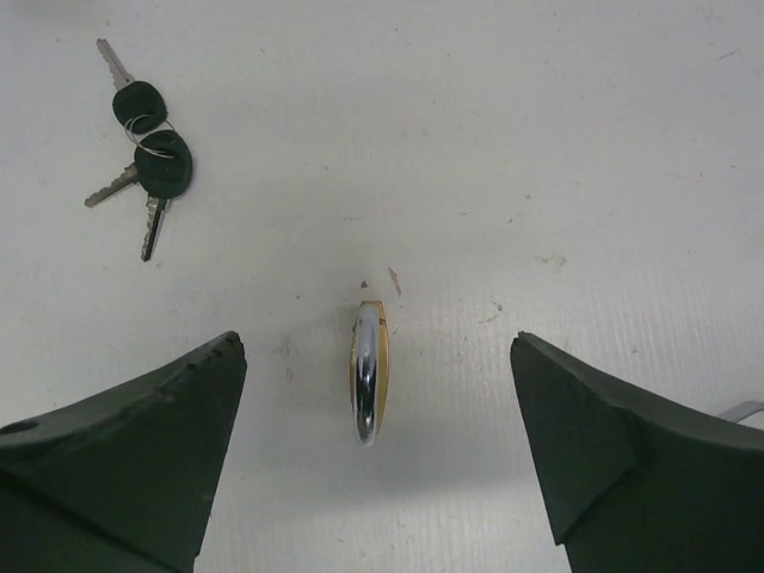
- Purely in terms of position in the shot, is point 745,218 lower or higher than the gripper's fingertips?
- In the shot, point 745,218 appears higher than the gripper's fingertips.
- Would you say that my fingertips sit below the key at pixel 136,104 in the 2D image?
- Yes.
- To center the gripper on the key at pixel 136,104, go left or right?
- Left, I think.
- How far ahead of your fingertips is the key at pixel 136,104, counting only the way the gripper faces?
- Something like 0.156 m.
